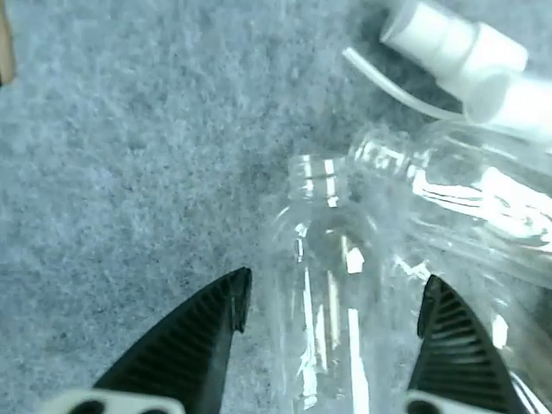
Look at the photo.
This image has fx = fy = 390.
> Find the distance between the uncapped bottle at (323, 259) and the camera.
From the viewpoint of this photo, the uncapped bottle at (323, 259) is 0.146 m away.
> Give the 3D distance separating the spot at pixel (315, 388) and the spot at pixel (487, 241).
The spot at pixel (315, 388) and the spot at pixel (487, 241) are 0.090 m apart.
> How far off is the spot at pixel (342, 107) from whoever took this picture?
The image puts the spot at pixel (342, 107) at a depth of 0.134 m.
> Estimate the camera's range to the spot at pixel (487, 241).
The distance between the lens and the spot at pixel (487, 241) is 0.152 m.
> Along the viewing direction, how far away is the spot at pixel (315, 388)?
Relative to the camera, the spot at pixel (315, 388) sits at a depth of 0.158 m.
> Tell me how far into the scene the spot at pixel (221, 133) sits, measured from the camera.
The image puts the spot at pixel (221, 133) at a depth of 0.133 m.
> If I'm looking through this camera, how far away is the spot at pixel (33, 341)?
In this image, the depth of the spot at pixel (33, 341) is roughly 0.147 m.
